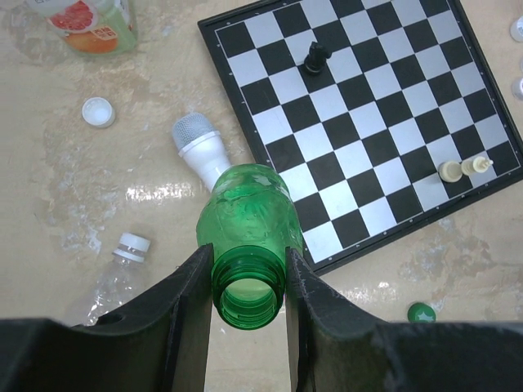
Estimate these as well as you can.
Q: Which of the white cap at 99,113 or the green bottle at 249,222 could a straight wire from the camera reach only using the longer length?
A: the white cap
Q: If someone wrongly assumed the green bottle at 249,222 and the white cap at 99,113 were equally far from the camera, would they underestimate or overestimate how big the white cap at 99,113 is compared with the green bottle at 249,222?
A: underestimate
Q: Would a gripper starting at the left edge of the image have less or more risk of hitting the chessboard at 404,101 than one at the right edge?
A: less
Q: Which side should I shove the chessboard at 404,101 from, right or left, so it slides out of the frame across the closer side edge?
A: left
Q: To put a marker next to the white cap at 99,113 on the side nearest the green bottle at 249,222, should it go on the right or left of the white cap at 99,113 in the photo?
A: right
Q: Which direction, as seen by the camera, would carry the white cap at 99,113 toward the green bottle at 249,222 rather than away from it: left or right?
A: right
